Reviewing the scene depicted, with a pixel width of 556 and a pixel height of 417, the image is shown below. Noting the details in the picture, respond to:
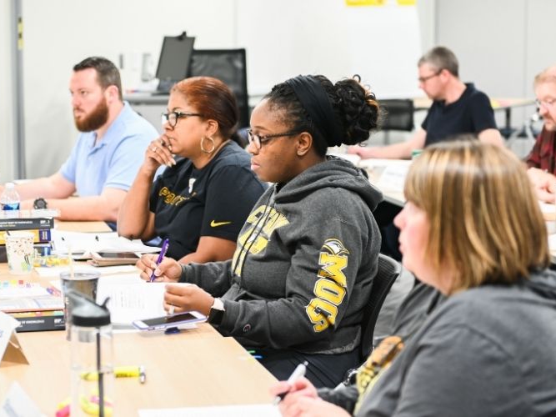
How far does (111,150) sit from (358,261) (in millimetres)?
2252

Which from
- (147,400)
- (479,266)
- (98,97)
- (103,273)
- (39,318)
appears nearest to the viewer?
(479,266)

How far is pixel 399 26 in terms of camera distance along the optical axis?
25.7ft

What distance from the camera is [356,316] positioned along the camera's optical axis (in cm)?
217

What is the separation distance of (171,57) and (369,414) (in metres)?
5.22

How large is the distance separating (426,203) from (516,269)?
0.15 metres

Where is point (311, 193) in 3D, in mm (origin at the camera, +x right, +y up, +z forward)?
(84, 39, 2166)

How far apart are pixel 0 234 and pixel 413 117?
4.81 metres

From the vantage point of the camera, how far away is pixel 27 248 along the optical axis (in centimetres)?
262

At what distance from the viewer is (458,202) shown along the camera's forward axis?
45.7 inches

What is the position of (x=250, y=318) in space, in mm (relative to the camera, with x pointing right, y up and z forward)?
(-67, -268, 2092)

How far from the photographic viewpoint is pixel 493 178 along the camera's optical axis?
3.79 feet

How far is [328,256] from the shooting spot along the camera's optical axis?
2.03 meters

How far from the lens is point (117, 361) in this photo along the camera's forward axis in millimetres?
1778

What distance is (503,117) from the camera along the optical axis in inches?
362

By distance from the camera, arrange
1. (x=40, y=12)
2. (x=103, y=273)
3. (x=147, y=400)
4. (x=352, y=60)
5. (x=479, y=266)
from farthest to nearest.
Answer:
(x=352, y=60), (x=40, y=12), (x=103, y=273), (x=147, y=400), (x=479, y=266)

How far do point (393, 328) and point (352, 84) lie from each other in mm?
958

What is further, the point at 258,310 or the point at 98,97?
the point at 98,97

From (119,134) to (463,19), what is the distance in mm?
5715

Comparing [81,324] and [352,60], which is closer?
[81,324]

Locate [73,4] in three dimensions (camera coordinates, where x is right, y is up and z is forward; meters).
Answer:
(-1.55, 1.55, 6.51)

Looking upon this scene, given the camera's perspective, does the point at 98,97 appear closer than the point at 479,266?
No

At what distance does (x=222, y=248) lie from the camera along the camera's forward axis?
9.04 ft
